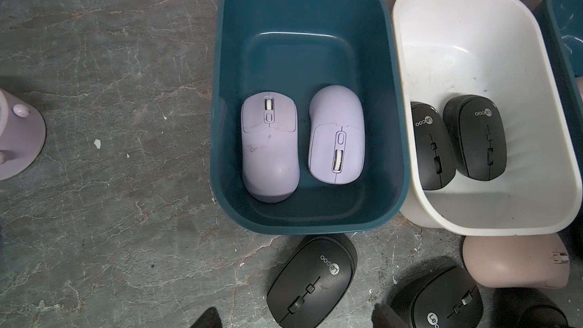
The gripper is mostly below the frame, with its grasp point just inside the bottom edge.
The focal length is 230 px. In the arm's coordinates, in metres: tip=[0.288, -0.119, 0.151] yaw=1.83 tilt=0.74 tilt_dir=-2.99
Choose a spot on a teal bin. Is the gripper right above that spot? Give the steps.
Teal bin: at (292, 47)
Going straight down, the gripper lands at: (286, 290)
Offset right in the picture ≈ 0.006 m
Offset up in the picture ≈ 0.260 m
Picture right, in the arm's axes = (cos(yaw), sin(yaw)) = (cos(1.83), sin(1.83)) = (-0.256, 0.967)
Picture up, in the arm's axes = (-sin(yaw), cos(yaw)) = (-0.967, -0.256)
Move = offset right × picture right + offset up × picture up = 0.006 × (-0.256, 0.967) + 0.260 × (-0.967, -0.256) = (-0.253, -0.061) m
Goal = tip + move = (0.288, -0.119) + (-0.253, -0.061) = (0.035, -0.180) m
Length of the move = √((-0.253)² + (-0.061)²) = 0.260 m
Lined up (within 0.02 m)? 0.260 ≥ 0.02, so no
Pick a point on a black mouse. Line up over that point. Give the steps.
Black mouse: at (313, 280)
Going straight down, the gripper lands at: (286, 290)
Offset right in the picture ≈ 0.024 m
Offset up in the picture ≈ 0.008 m
Picture right, in the arm's axes = (cos(yaw), sin(yaw)) = (cos(1.83), sin(1.83)) = (-0.256, 0.967)
Picture up, in the arm's axes = (-sin(yaw), cos(yaw)) = (-0.967, -0.256)
Move = offset right × picture right + offset up × picture up = 0.024 × (-0.256, 0.967) + 0.008 × (-0.967, -0.256) = (-0.014, 0.021) m
Goal = tip + move = (0.288, -0.119) + (-0.014, 0.021) = (0.274, -0.098) m
Length of the move = √((-0.014)² + 0.021²) = 0.025 m
Lined up before the move (within 0.02 m)? 0.025 ≥ 0.02, so no
